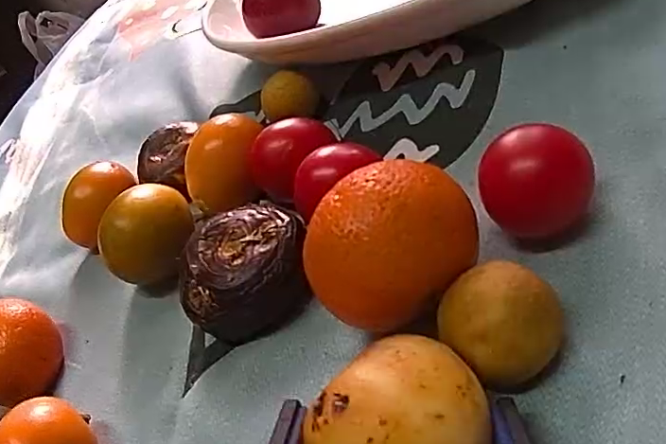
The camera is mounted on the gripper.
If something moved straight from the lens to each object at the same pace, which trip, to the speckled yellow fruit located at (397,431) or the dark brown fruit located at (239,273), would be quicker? the speckled yellow fruit
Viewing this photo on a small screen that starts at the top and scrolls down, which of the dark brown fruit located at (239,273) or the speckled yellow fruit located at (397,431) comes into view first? the dark brown fruit
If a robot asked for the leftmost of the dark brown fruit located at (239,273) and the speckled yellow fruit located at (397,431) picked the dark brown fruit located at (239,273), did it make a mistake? no
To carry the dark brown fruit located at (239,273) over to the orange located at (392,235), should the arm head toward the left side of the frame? no
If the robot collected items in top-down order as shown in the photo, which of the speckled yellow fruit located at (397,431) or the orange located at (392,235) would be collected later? the speckled yellow fruit
